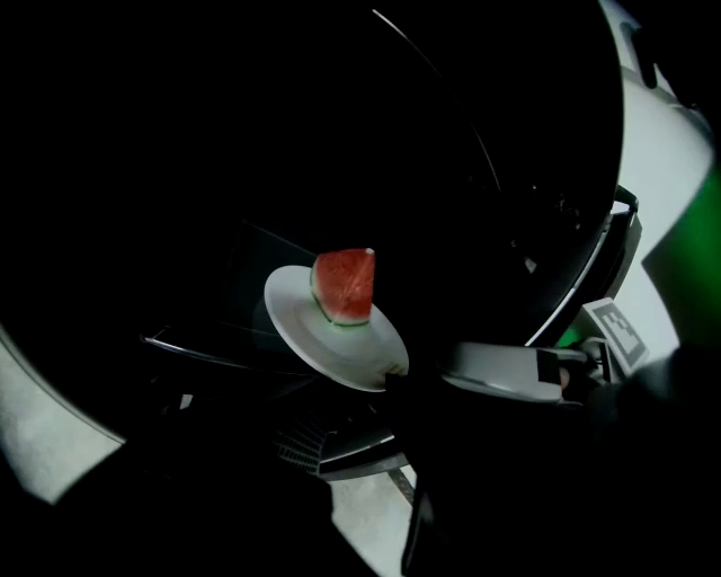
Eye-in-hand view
closer one (point (257,264), point (352,291)) = point (352,291)
depth at point (353,294) (centimetres) = 14
camera range to point (495,178) (centimetres) = 19
camera range to point (297,249) (centimetres) = 30
point (278,242) depth estimate (centimetres) = 28
